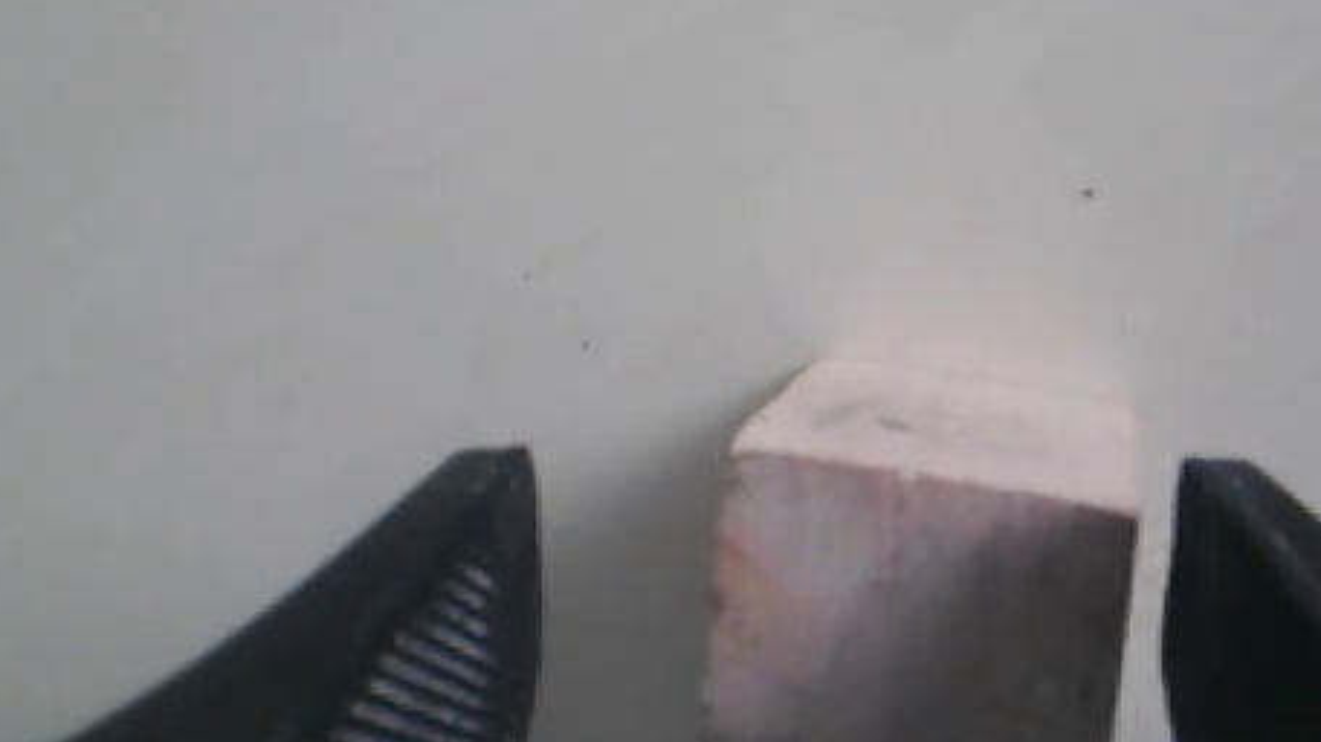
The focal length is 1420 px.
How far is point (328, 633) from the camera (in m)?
0.086
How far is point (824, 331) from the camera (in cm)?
17.1
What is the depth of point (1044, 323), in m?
0.166
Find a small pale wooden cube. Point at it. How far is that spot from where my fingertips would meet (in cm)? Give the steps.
Where the fingertips would meet: pixel (871, 559), depth ≈ 12.0 cm
Small pale wooden cube: pixel (925, 540), depth ≈ 12.3 cm
Ahead = object depth - fingertip depth = 12.3 - 12.0 = 0.3 cm
Right of the fingertips ≈ 0.5 cm
Down from the fingertips ≈ -0.1 cm
Distance = √(ahead² + right² + down²) = √(0.3² + 0.5² + (-0.1)²) = 0.6 cm
